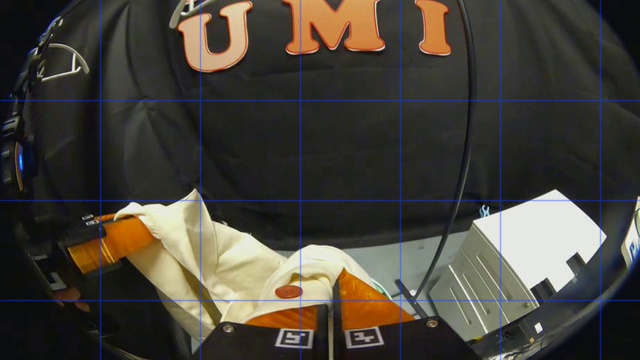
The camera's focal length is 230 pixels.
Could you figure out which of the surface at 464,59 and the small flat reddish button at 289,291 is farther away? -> the surface at 464,59
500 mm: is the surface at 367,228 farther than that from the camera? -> yes
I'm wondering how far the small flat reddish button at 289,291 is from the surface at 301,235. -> roughly 1094 mm
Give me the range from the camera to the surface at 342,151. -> roughly 872 mm
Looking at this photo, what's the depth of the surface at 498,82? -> roughly 696 mm
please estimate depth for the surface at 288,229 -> roughly 1130 mm
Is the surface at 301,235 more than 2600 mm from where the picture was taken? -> no
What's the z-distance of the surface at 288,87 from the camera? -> roughly 723 mm
